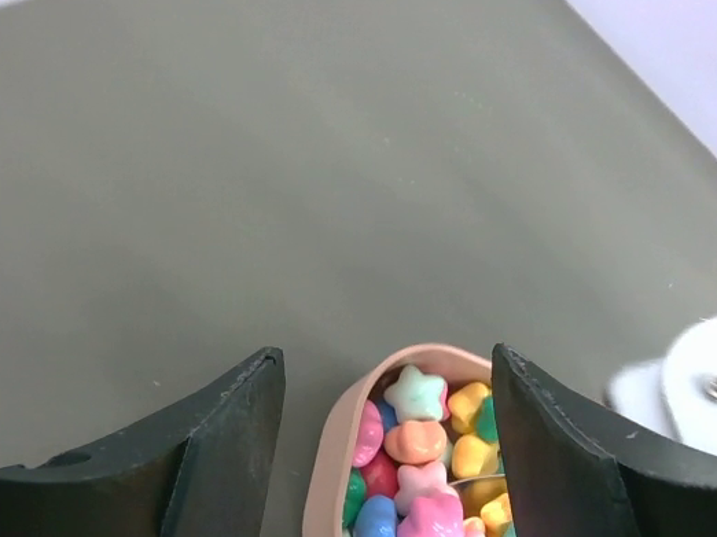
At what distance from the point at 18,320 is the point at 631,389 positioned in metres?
0.193

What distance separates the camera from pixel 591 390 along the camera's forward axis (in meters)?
0.286

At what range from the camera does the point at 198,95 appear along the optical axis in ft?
0.871

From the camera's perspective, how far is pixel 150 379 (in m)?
0.198

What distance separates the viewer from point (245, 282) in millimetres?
232

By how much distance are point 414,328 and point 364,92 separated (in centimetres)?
14.6

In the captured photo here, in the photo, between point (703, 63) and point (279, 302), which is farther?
point (703, 63)

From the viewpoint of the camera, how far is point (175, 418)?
9.4cm

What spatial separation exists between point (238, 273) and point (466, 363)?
0.343 ft

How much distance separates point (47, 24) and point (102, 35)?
0.022 meters

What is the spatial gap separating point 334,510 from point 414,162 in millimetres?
198

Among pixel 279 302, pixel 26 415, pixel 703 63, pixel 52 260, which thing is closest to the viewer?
pixel 26 415

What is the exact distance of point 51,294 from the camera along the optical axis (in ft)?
0.650

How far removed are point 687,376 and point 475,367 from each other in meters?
0.131

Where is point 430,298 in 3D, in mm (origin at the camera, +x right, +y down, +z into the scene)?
(36, 15, 268)

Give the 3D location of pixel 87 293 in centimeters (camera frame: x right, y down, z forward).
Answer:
(-10.1, 0.9, 20.3)

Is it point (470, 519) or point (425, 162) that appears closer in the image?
point (470, 519)

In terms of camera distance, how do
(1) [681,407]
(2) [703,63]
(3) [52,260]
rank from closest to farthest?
(1) [681,407], (3) [52,260], (2) [703,63]

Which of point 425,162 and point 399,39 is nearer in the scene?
point 425,162

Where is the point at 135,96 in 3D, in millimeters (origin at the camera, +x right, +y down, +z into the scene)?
(-101, -78, 251)

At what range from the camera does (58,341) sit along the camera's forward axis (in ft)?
0.629

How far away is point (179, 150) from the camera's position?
0.247m

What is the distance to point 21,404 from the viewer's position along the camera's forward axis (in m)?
0.179
